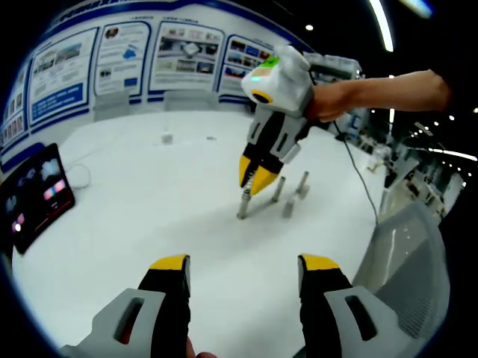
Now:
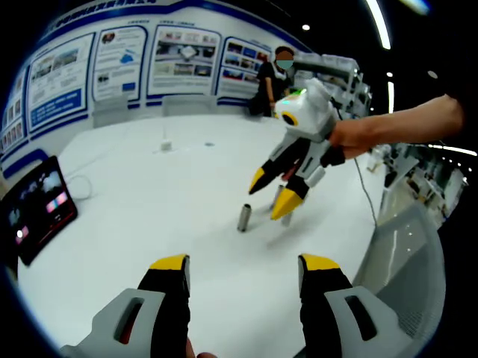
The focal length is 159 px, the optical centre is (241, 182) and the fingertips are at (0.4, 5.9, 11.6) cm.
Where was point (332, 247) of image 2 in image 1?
[331, 245]
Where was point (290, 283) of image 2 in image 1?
[288, 279]
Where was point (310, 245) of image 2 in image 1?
[309, 241]
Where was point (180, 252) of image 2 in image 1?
[180, 251]
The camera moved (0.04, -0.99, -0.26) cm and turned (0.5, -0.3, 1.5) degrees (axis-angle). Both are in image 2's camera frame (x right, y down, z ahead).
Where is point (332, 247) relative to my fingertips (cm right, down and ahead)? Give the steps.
Same point in image 1: (331, 245)
Lens distortion: too large to triangulate
Depth ≈ 25.8 cm
Right of the camera ≈ 18.1 cm
Down from the camera ≈ 13.0 cm
From the fingertips = (right, down, depth) − fingertips = (18.1, 13.0, 25.8) − (0.4, 5.9, 11.6) = (17.7, 7.1, 14.2) cm
Would closing now pinch that exact spot? no
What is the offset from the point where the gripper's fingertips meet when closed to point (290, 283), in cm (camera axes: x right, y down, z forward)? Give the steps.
Same point in image 1: (288, 279)
Lens distortion: too large to triangulate
Depth ≈ 19.4 cm
Right of the camera ≈ 7.2 cm
Down from the camera ≈ 14.9 cm
From the fingertips = (right, down, depth) − fingertips = (7.2, 14.9, 19.4) − (0.4, 5.9, 11.6) = (6.8, 9.0, 7.8) cm
Would closing now pinch that exact spot? no
